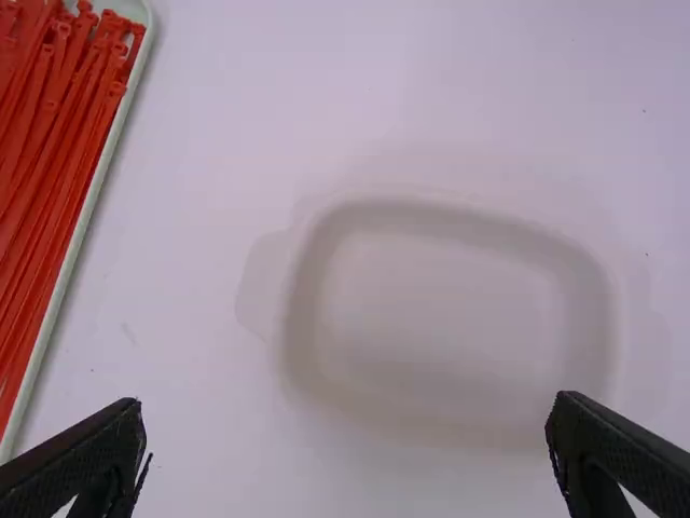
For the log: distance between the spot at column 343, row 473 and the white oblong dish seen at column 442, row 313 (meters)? 0.115 metres
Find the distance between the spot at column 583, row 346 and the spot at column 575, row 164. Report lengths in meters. 0.126 metres
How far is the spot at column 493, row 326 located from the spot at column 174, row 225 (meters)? 0.225 metres
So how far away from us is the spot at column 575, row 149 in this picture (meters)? 0.295 metres
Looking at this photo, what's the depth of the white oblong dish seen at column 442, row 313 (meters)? 0.271 metres
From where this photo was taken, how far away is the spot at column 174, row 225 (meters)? 0.294 metres
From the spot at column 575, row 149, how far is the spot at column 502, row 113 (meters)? 0.056 metres
